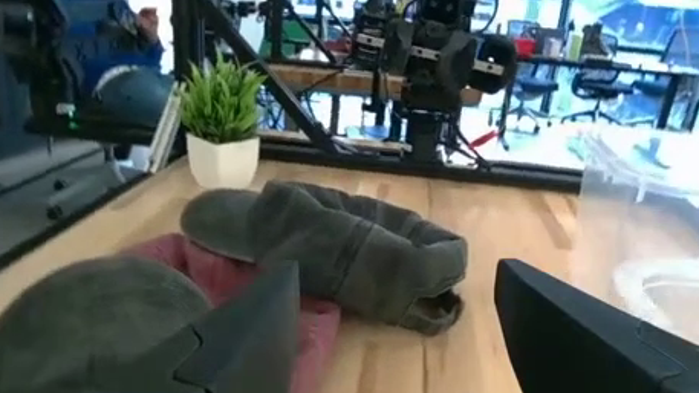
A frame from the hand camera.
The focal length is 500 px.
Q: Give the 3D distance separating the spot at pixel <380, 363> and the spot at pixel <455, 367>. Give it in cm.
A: Roughly 5.5 cm.
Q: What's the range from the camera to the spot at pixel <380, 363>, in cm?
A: It's 35.7 cm away.
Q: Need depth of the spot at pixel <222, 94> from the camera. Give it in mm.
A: 595 mm, roughly.
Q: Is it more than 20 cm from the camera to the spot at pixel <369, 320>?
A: Yep
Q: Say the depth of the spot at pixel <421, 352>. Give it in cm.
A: 37.1 cm from the camera.
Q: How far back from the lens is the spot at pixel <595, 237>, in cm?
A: Somewhere near 43.5 cm.
